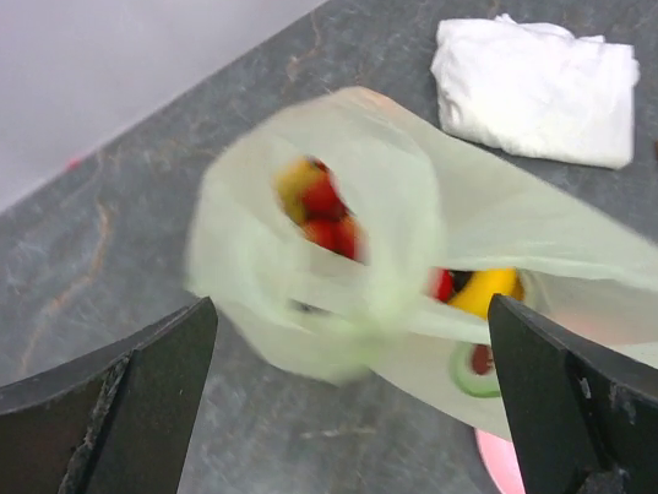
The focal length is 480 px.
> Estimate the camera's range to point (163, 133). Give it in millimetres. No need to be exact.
Roughly 542 millimeters.
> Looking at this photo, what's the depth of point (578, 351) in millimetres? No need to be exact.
Roughly 95 millimeters.
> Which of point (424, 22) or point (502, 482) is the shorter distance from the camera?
Point (502, 482).
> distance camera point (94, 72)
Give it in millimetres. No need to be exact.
Roughly 468 millimeters.
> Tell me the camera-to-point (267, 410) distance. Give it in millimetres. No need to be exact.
Roughly 448 millimeters.
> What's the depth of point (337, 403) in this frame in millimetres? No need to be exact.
Roughly 450 millimeters.
